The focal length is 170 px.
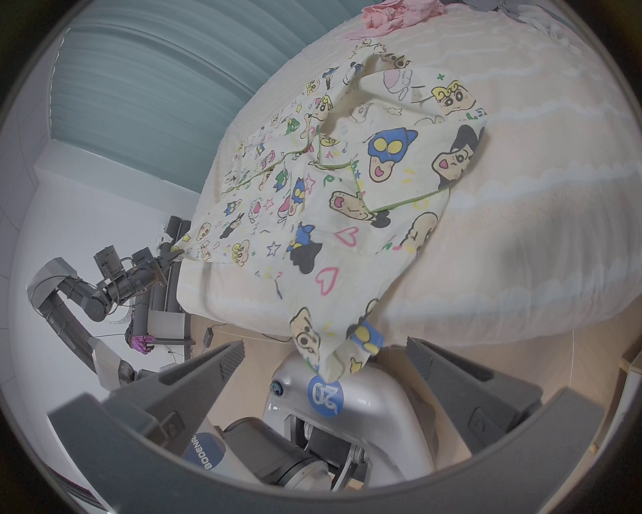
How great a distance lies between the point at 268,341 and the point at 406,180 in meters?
0.983

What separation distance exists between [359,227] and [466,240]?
0.085m

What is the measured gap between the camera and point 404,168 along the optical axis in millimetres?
131

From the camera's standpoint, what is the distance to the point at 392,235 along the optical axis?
0.425 ft

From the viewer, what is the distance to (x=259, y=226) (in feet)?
0.902

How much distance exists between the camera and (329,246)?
144 millimetres

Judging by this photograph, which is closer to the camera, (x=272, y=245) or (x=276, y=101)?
(x=272, y=245)

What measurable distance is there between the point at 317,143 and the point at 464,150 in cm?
18.8

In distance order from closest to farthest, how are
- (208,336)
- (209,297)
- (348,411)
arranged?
(348,411), (209,297), (208,336)

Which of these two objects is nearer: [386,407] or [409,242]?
[409,242]

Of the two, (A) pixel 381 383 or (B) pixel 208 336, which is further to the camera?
(B) pixel 208 336

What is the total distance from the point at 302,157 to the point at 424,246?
0.221 metres

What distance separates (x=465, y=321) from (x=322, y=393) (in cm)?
35.1

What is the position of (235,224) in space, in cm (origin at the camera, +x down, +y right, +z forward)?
(-6.9, -17.9, 34.2)

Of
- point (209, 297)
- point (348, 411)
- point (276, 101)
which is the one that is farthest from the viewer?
point (276, 101)

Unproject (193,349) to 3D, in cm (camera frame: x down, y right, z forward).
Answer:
(115.8, -159.8, 170.7)

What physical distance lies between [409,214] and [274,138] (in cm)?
36.4

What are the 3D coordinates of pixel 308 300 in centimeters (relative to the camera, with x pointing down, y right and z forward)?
(3.7, -1.0, 14.5)

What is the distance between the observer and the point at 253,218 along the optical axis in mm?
295

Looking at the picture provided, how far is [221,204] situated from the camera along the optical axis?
1.382 ft

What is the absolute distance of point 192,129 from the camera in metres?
1.216

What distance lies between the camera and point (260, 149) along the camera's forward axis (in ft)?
1.223

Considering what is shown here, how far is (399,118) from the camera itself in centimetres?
15.2
